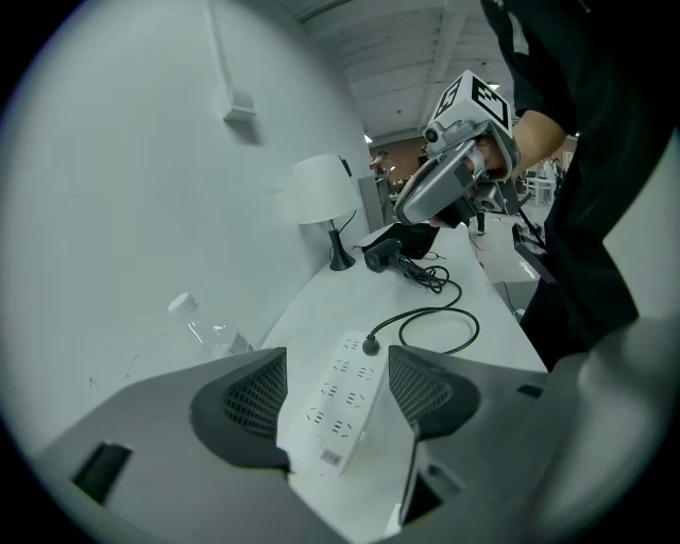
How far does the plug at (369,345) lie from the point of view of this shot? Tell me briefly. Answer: Roughly 24 centimetres.
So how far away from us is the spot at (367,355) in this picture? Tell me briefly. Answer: Depth: 24 centimetres.
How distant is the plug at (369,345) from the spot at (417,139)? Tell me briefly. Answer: Best guess: 539 centimetres.
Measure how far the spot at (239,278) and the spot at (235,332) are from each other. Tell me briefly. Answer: Just about 18 centimetres.
